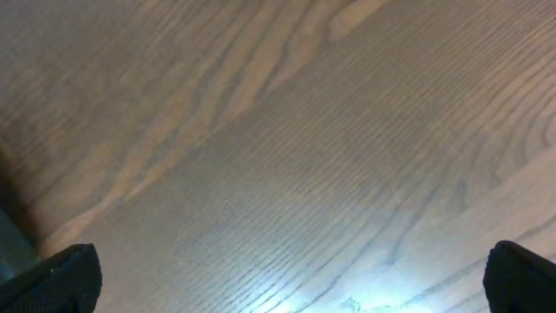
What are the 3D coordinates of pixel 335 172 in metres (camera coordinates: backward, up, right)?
(-0.309, -0.013, 0.048)

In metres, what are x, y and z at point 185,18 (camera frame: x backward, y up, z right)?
(-0.308, 0.117, -0.078)

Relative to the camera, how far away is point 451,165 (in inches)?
11.88

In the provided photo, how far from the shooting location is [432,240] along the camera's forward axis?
308 mm

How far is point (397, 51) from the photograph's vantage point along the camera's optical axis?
0.298 metres

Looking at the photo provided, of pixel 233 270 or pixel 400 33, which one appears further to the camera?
pixel 233 270

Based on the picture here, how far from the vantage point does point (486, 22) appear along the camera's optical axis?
0.955 feet

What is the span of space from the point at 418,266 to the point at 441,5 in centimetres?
22.0

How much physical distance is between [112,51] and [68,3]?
0.184ft

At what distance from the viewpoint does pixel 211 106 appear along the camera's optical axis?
0.312 m

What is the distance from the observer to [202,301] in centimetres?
32.5

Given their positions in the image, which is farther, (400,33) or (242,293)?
(242,293)

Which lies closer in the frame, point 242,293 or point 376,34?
point 376,34

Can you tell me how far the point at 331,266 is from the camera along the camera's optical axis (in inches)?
12.41

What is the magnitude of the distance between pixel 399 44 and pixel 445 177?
4.66 inches

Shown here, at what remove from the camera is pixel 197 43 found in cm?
30.9

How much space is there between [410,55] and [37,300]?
296mm

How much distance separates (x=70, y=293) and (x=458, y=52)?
0.310 m

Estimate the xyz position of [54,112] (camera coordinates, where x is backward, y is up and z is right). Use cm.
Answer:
(-32.2, 3.8, -19.3)

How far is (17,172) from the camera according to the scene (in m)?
0.328
